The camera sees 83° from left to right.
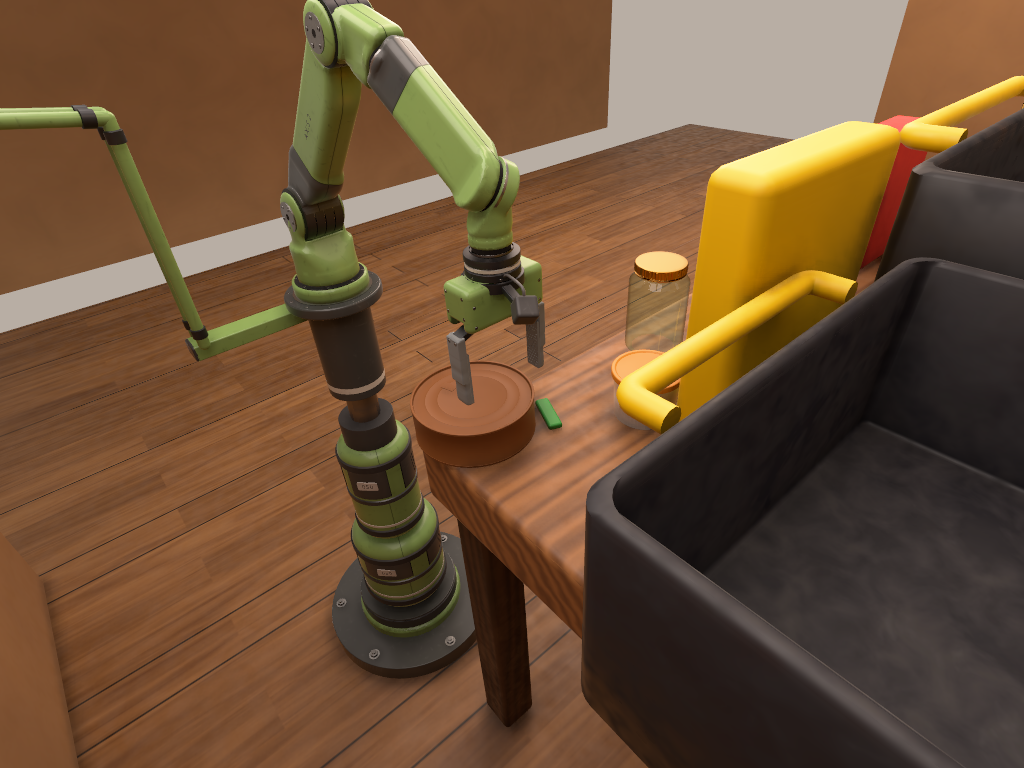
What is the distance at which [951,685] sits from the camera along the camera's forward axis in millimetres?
517

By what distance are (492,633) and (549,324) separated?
6.050ft

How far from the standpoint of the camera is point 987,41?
343.9cm

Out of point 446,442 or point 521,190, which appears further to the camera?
point 521,190

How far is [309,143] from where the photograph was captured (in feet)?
2.593

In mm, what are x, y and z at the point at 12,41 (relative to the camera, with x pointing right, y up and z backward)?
(-2580, 1769, -2979)

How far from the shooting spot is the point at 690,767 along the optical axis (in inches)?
16.88

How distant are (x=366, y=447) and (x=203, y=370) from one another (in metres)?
1.795

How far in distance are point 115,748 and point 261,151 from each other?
3.683 meters

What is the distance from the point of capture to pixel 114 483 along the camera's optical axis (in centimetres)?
201.5

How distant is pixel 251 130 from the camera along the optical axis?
3.864 metres

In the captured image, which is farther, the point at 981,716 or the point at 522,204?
the point at 522,204

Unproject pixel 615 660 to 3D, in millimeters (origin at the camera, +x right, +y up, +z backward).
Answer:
(81, -216, -451)

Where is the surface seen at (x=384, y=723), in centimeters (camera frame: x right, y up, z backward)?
(-29.1, -77.5, -131.7)

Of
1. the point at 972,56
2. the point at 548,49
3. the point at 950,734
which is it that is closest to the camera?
the point at 950,734

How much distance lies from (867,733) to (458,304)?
0.486 metres

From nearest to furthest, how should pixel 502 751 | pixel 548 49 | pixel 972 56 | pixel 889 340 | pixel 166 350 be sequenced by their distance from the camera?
pixel 889 340
pixel 502 751
pixel 166 350
pixel 972 56
pixel 548 49

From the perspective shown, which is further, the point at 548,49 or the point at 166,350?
the point at 548,49

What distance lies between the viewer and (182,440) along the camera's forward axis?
2.188 m

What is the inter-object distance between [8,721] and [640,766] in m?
1.239

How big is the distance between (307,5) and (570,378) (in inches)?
24.22

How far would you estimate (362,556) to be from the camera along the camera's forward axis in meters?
1.322

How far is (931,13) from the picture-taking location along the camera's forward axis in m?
3.580
